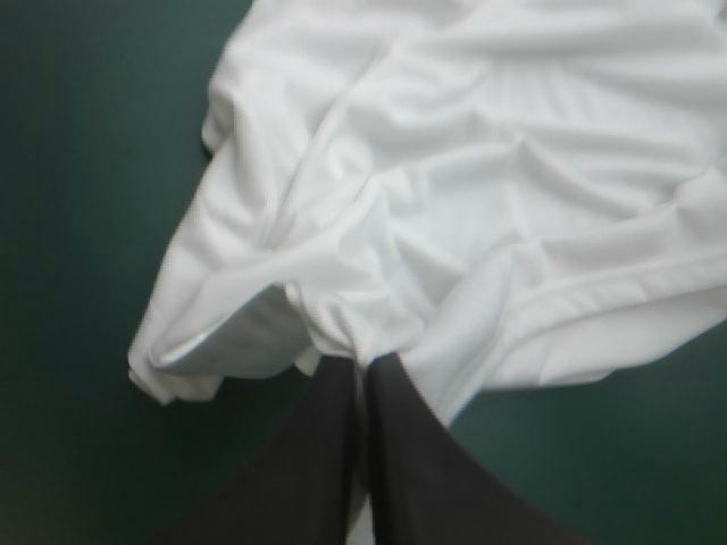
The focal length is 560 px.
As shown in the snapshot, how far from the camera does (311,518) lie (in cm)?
6.3

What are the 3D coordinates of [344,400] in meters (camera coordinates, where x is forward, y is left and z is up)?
(0.095, 0.002, -0.026)

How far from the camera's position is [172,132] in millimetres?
303

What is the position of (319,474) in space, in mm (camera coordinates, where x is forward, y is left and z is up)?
(73, 5, -30)

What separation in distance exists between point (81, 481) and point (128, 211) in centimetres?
12.8

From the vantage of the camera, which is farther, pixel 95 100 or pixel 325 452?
pixel 95 100

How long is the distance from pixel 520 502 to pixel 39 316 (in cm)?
26.4

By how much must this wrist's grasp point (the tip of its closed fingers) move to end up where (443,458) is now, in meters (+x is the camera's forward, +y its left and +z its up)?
(-0.043, -0.010, 0.002)

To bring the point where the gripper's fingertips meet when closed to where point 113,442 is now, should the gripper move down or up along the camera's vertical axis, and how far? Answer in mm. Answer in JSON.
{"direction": "down", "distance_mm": 59}

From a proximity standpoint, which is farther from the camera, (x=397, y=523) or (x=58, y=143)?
(x=58, y=143)

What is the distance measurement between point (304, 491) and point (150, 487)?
226mm

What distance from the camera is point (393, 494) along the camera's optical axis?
6.9 centimetres

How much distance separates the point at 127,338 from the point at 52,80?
144 millimetres

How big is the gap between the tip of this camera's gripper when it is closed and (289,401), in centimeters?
17.3

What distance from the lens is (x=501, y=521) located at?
0.062 m

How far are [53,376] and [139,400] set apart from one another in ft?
0.131

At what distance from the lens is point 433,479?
2.83 inches

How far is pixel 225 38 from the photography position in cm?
32.2

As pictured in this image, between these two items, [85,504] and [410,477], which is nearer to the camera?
[410,477]

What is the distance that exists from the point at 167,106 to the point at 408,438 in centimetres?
27.1

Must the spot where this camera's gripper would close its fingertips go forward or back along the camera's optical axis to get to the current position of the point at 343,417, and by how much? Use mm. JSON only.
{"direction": "back", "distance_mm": 30}

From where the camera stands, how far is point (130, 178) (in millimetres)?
293

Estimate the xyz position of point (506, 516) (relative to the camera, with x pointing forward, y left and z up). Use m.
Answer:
(0.063, -0.016, -0.030)

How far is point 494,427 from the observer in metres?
0.296

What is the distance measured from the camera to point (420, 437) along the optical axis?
8.3 cm
